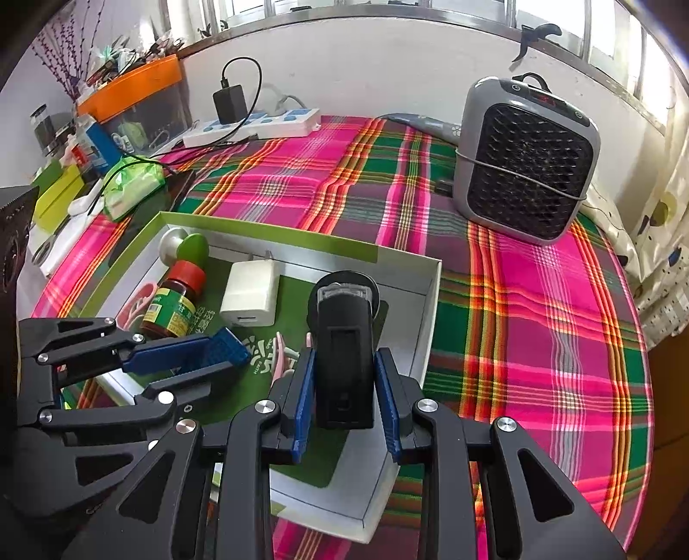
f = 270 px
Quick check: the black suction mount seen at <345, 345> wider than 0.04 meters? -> no
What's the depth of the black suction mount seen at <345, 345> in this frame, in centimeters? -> 11.1 centimeters
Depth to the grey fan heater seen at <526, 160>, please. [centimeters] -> 14.2 centimeters
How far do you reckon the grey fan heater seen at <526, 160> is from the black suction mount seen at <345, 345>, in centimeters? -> 18.0 centimeters
